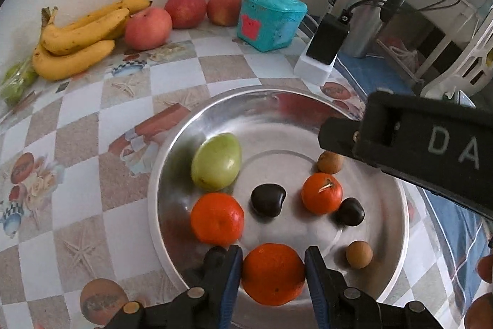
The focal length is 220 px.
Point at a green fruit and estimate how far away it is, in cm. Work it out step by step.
Pixel: (216, 163)
Opposite edges: (191, 162), (240, 162)
Size in pixels = 240 - 191 = 49 px
True size ≈ 4.0 cm
Depth = focal length * true size / size in pixels = 220 * 4.0 / 49 = 18.0 cm
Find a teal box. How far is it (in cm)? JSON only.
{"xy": [270, 15], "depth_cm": 23.0}
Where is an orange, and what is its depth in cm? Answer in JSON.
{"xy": [272, 270], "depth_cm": 10.9}
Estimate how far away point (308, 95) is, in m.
0.222
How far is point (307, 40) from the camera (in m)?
0.345
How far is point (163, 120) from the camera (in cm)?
20.4
